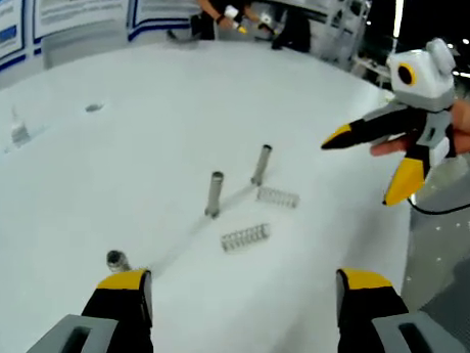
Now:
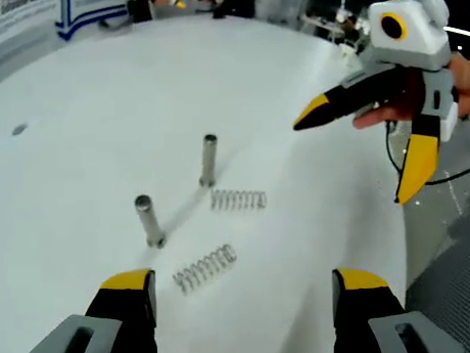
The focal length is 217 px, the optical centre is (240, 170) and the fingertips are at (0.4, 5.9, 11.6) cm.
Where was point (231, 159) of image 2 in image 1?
[279, 167]
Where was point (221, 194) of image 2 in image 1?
[265, 191]
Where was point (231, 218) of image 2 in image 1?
[270, 210]
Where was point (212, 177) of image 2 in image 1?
[260, 178]
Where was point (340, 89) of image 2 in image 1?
[362, 121]
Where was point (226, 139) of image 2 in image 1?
[275, 153]
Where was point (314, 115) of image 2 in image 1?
[338, 139]
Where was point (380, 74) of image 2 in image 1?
[394, 112]
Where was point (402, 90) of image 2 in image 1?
[413, 128]
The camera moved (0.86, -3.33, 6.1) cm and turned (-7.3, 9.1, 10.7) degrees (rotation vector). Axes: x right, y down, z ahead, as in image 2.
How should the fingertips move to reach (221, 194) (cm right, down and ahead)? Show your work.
In image 1: (265, 191)
Lens distortion: small
Corrected for the turn = (265, 191) rotated by (7.3, -9.1, -10.7) degrees = (231, 162)
Disparity in y = 162 − 194 = -32 px
Pixels from centre = 162 − 170 = -8 px
Depth = (focal length × move down − pixels from centre × move ahead) ÷ disparity = (217 × (-3.33) − (-8) × 6.1) ÷ (-32) = (-722.61 − (-48.8)) ÷ (-32) = -673.81 ÷ (-32) = 21.1 cm
Right of the camera = (x − centre x) × depth ÷ focal length = (221 − 240) × 21.1 ÷ 217 = -1.8 cm
Down from the camera = (y − centre y) × depth ÷ focal length = (194 − 170) × 21.1 ÷ 217 = 2.3 cm
Offset = (right, down, depth) − fingertips = (-1.8, 2.3, 21.1) − (0.4, 5.9, 11.6) = (-2.2, -3.6, 9.5) cm
If I closed now, would that point be between the fingertips? no
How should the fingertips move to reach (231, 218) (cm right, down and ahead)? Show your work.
In image 1: (270, 210)
Lens distortion: small
Corrected for the turn = (270, 210) rotated by (7.3, -9.1, -10.7) degrees = (239, 179)
Disparity in y = 179 − 218 = -39 px
Pixels from centre = 179 − 170 = 9 px
Depth = (focal length × move down − pixels from centre × move ahead) ÷ disparity = (217 × (-3.33) − 9 × 6.1) ÷ (-39) = (-722.61 − 54.9) ÷ (-39) = -777.51 ÷ (-39) = 19.9 cm
Right of the camera = (x − centre x) × depth ÷ focal length = (231 − 240) × 19.9 ÷ 217 = -0.8 cm
Down from the camera = (y − centre y) × depth ÷ focal length = (218 − 170) × 19.9 ÷ 217 = 4.4 cm
Offset = (right, down, depth) − fingertips = (-0.8, 4.4, 19.9) − (0.4, 5.9, 11.6) = (-1.2, -1.5, 8.3) cm
If I closed now, would that point be between the fingertips? no
